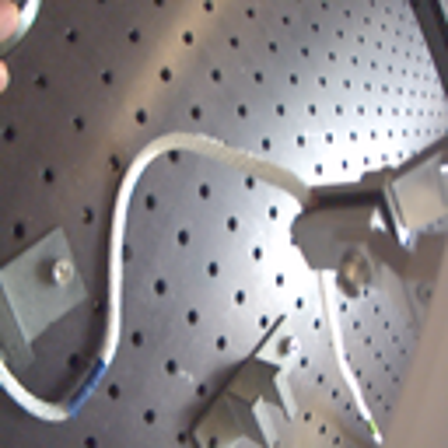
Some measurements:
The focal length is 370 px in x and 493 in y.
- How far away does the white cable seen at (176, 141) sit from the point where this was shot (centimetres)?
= 17.5
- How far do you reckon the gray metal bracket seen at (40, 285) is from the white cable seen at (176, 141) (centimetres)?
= 8.3
